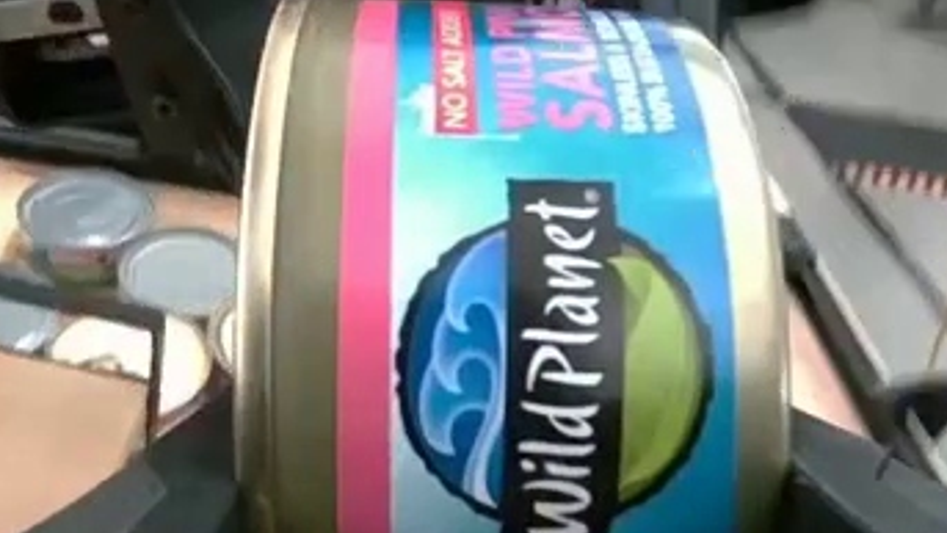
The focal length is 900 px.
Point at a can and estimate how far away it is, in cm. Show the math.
Position in the image: (84, 208)
Opposite edges: (20, 229), (150, 229)
Span in the image = 150 − 20 = 130 px
Real span ≈ 7.8 cm
Distance from the camera = focal length × real span / span in the image = 900 × 7.8 / 130 = 54.0 cm
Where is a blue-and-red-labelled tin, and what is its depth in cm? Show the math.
Position in the image: (512, 341)
Opposite edges: (238, 359), (782, 359)
Span in the image = 782 − 238 = 544 px
Real span ≈ 4.3 cm
Distance from the camera = focal length × real span / span in the image = 900 × 4.3 / 544 = 7.1 cm
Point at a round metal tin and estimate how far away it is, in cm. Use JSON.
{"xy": [180, 263], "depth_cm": 55.9}
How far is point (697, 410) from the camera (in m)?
0.069
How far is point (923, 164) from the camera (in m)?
3.027
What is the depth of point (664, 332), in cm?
6.9
